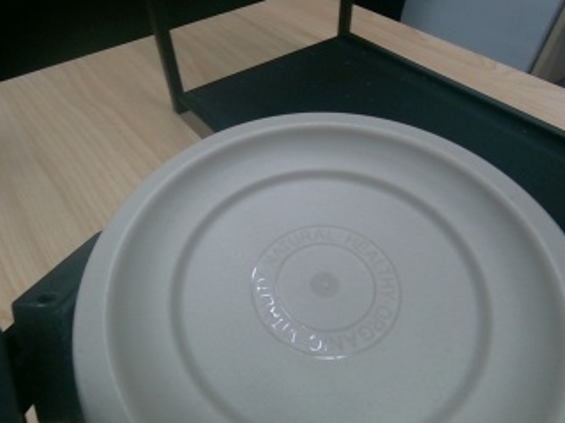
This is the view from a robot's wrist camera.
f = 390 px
Please report the distance between the lens and the spot at pixel x=366, y=353. Use a full sentence. -> Judging by eye, the spot at pixel x=366, y=353 is 6.3 centimeters from the camera.
Which is farther out, the spot at pixel x=120, y=145 or the spot at pixel x=334, y=50? Use a full sentence. -> Of the spot at pixel x=120, y=145 and the spot at pixel x=334, y=50, the one with the larger depth is the spot at pixel x=334, y=50.
The spot at pixel x=334, y=50 to the spot at pixel x=366, y=353, how far? Use a full sentence. -> The straight-line distance between the spot at pixel x=334, y=50 and the spot at pixel x=366, y=353 is 37.1 centimeters.
What's the length of the vector from the spot at pixel x=242, y=205 to the spot at pixel x=396, y=182? Use a full sentence. -> Measured point to point, the spot at pixel x=242, y=205 and the spot at pixel x=396, y=182 are 3.2 centimeters apart.
What's the distance to the spot at pixel x=180, y=318 from the camera position? Use a full sentence. -> The depth of the spot at pixel x=180, y=318 is 6.4 centimeters.
Please compute the straight-line distance between the spot at pixel x=343, y=371 and the spot at pixel x=120, y=145. Use a full sentence. -> From the spot at pixel x=343, y=371 to the spot at pixel x=120, y=145 it is 29.5 centimeters.
Camera distance of the spot at pixel x=242, y=205? Use a full sentence. -> The spot at pixel x=242, y=205 is at a depth of 7.8 centimeters.
What's the distance from my viewpoint to the spot at pixel x=343, y=371? Use a full sentence. -> The picture puts the spot at pixel x=343, y=371 at a depth of 6.1 centimeters.
